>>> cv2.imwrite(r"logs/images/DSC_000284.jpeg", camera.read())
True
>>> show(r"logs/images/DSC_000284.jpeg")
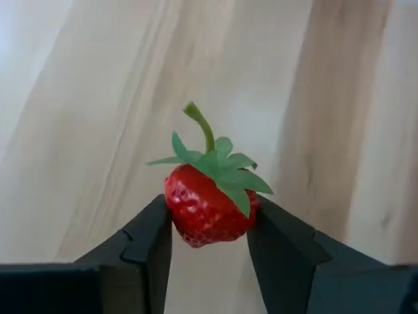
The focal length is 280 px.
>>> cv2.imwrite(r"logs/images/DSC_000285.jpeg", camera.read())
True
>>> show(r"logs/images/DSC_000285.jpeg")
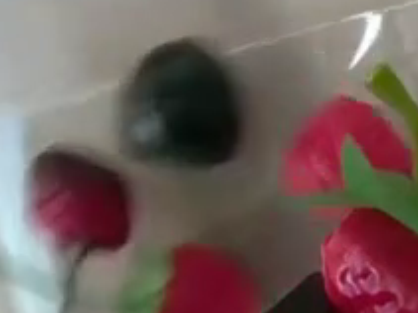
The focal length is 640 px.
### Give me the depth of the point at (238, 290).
~13.4 cm.

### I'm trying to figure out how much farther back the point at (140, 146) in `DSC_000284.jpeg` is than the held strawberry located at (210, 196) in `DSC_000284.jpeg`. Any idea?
~5.7 cm.

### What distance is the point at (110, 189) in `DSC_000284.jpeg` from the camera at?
~13.8 cm.

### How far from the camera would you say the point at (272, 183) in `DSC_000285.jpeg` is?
~14.1 cm.

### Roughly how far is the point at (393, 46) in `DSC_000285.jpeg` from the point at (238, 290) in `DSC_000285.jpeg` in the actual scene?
~6.1 cm.

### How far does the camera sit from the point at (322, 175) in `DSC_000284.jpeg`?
~14.6 cm.

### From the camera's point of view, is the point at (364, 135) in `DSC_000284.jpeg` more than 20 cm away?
No.

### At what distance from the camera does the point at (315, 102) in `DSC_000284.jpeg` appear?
~15.4 cm.

